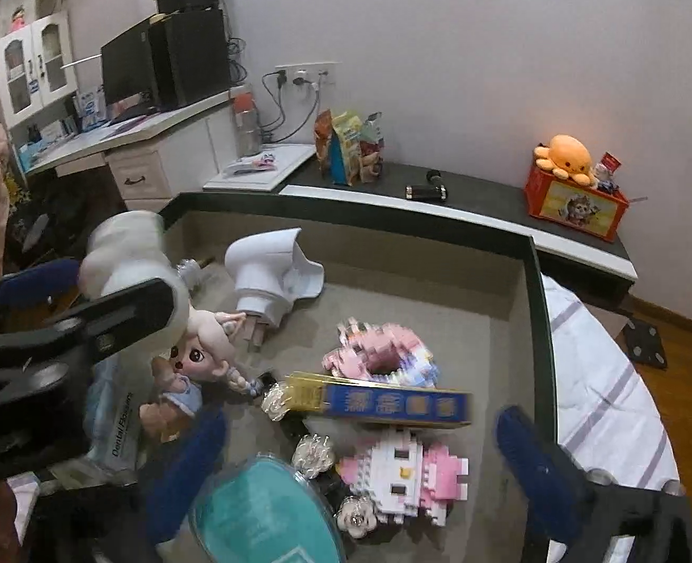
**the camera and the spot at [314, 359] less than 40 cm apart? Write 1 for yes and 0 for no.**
1

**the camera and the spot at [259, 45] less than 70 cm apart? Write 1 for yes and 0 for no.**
0

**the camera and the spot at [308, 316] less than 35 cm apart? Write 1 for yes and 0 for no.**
1

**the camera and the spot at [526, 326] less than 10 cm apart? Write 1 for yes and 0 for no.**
0

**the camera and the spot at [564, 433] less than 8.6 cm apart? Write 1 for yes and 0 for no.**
0

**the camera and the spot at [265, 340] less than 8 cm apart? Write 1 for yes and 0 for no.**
0

